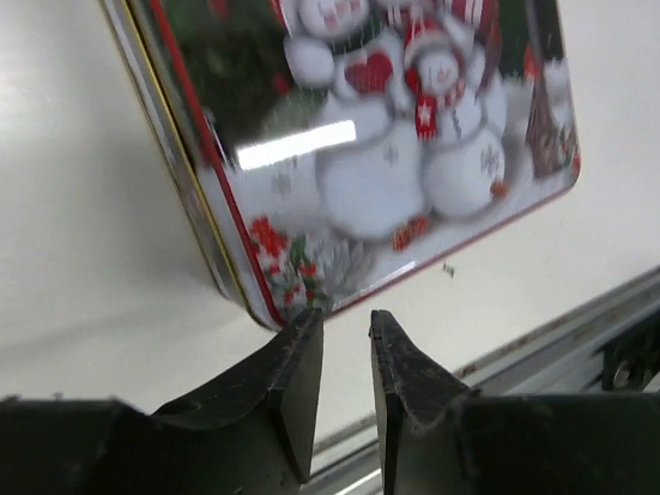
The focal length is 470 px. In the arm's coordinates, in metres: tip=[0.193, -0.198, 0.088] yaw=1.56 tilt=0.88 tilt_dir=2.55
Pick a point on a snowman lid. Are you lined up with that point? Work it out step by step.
Snowman lid: pixel (284, 6)
Going straight down, the gripper lands at: (328, 308)
Gap right in the image ~ -0.012 m
Gap up in the image ~ 0.093 m
Image right, in the arm's axes = (cos(yaw), sin(yaw)) = (cos(1.56), sin(1.56)) = (0.011, 1.000)
Image up, in the arm's axes = (-sin(yaw), cos(yaw)) = (-1.000, 0.011)
Move = gap right * image right + gap up * image up = -0.012 * (0.011, 1.000) + 0.093 * (-1.000, 0.011) = (-0.093, -0.011) m
Target = tip + move = (0.193, -0.198) + (-0.093, -0.011) = (0.100, -0.209) m
Length of the move = sqrt((-0.093)**2 + (-0.011)**2) = 0.094 m
Lined up (within 0.02 m)? 0.094 >= 0.02, so no
